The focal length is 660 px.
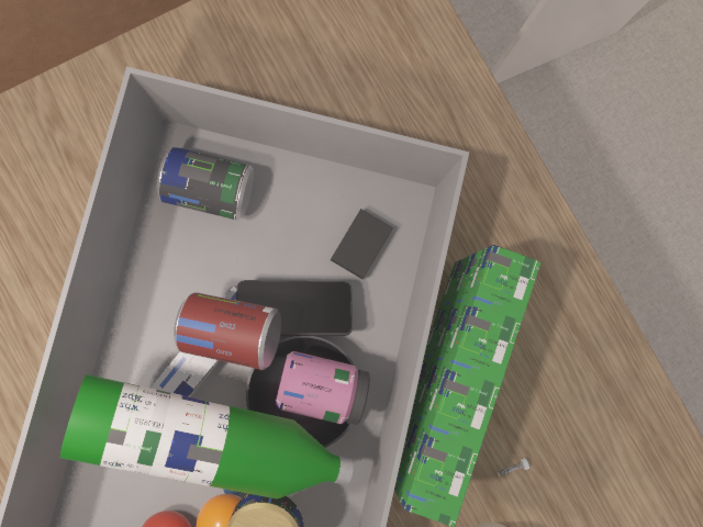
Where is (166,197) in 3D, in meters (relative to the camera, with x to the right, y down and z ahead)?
(-0.236, -0.085, 0.845)

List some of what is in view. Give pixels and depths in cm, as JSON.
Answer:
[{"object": "jar", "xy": [323, 389], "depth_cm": 77.2}, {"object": "phone", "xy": [303, 304], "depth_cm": 85.0}, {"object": "can", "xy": [204, 183], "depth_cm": 83.1}]

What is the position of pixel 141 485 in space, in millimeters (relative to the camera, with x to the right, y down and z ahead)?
(-274, 289, 860)

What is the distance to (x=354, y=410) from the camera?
0.778 metres

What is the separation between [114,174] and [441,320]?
1.447ft

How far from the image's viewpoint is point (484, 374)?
0.705m

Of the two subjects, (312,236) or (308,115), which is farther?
(312,236)

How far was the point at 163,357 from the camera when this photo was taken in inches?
34.58

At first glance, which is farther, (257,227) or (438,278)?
(257,227)

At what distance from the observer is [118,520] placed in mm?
854

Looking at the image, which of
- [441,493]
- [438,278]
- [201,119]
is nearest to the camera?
[441,493]

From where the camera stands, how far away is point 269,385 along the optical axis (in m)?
0.871

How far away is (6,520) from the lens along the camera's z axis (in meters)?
0.699

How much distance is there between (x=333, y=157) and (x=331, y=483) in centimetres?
43.5

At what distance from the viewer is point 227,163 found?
0.849 m

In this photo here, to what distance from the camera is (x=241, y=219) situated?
2.963 ft

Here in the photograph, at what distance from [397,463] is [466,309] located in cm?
18.5

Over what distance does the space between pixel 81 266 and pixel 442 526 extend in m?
0.565
